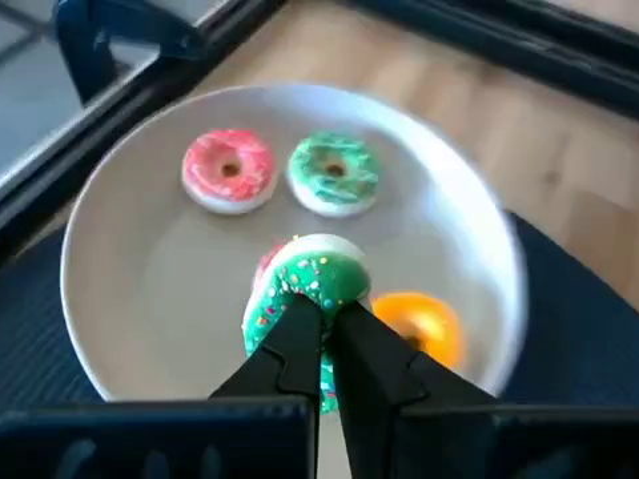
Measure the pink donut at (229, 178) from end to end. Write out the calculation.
Actual span ≈ 4.7 cm
Edge pixels: (183, 171), (276, 171)
Span in pixels = 276 − 183 = 93 px
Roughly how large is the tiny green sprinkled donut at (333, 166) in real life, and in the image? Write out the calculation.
Actual span ≈ 4.7 cm
Edge pixels: (288, 174), (378, 174)
Span in pixels = 378 − 288 = 90 px
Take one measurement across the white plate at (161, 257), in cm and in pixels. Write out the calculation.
Actual span ≈ 19.5 cm
Edge pixels: (64, 245), (513, 237)
Span in pixels = √((513 − 64)² + (245 − 237)²) = 449 px
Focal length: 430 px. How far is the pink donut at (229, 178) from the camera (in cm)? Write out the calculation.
Depth = focal length × actual span / span in pixels = 430 × 4.7 / 93 = 21.7 cm
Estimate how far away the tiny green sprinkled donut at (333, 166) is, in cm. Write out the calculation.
Depth = focal length × actual span / span in pixels = 430 × 4.7 / 90 = 22.5 cm
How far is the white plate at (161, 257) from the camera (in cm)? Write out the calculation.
Depth = focal length × actual span / span in pixels = 430 × 19.5 / 449 = 18.7 cm
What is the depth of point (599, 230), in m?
0.247
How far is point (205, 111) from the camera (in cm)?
23.3
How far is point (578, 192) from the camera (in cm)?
26.2
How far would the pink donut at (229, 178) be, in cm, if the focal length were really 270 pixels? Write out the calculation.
Depth = focal length × actual span / span in pixels = 270 × 4.7 / 93 = 13.6 cm
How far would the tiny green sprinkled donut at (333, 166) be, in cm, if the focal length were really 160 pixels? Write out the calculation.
Depth = focal length × actual span / span in pixels = 160 × 4.7 / 90 = 8.4 cm
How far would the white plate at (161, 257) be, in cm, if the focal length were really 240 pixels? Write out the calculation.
Depth = focal length × actual span / span in pixels = 240 × 19.5 / 449 = 10.4 cm
